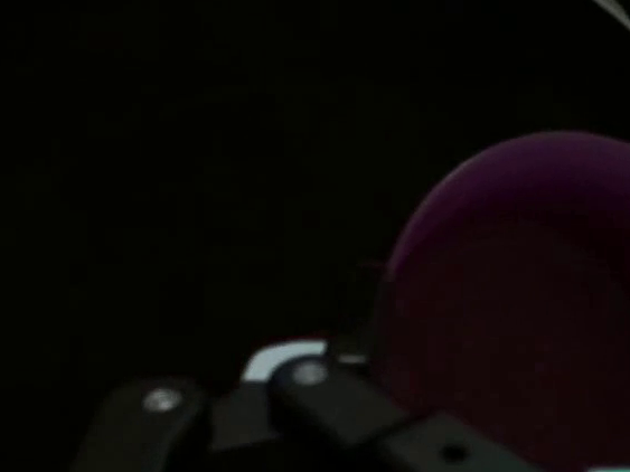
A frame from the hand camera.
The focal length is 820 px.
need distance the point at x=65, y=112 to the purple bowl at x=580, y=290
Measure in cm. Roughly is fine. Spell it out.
thirteen centimetres
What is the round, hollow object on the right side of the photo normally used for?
It is normally used for holding food or other items.
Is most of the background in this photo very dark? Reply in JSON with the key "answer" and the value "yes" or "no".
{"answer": "yes"}
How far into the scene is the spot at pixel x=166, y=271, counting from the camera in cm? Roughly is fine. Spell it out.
twenty-two centimetres
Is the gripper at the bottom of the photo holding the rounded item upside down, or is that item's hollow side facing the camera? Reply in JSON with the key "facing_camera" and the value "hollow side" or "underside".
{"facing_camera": "hollow side"}
